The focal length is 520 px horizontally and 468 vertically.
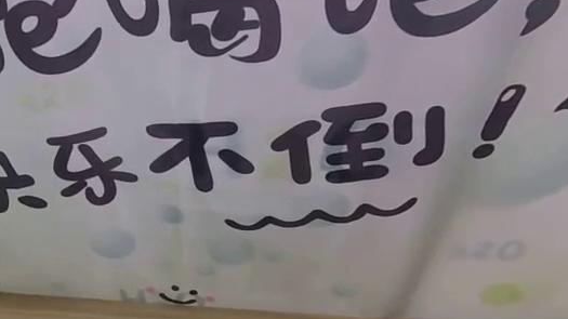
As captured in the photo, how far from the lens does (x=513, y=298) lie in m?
0.732

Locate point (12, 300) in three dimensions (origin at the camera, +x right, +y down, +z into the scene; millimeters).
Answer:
(-403, 235, 696)

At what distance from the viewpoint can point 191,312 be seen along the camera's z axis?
718 mm

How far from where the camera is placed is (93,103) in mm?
495

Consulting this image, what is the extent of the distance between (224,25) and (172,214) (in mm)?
252

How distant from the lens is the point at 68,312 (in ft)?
2.276

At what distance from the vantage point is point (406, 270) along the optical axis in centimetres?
69.1

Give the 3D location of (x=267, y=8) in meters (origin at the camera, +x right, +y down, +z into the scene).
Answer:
(-0.016, -0.136, 0.451)

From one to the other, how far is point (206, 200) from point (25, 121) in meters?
0.220

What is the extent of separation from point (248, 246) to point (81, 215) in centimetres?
20.9

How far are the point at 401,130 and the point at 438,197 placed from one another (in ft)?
0.378

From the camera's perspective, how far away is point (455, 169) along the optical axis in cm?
58.5

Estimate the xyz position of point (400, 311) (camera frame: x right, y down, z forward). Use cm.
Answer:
(15.2, 22.8, 74.7)

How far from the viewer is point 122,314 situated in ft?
2.293

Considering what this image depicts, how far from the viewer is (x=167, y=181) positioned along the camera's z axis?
565 mm

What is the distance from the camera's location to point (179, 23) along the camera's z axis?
1.490 feet

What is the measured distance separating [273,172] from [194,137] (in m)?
0.094
